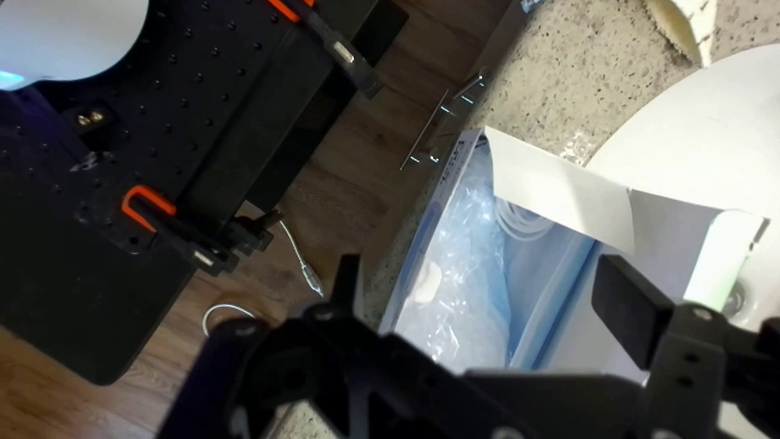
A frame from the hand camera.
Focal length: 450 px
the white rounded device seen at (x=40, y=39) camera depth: 12.1 inches
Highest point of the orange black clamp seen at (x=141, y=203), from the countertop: 1.2 inches
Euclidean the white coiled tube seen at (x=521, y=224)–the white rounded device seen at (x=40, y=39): 13.7 inches
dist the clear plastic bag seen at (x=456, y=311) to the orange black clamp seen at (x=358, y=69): 7.7 inches
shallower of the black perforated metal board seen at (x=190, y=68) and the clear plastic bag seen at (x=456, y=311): the clear plastic bag
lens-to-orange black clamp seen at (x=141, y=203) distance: 14.7 inches
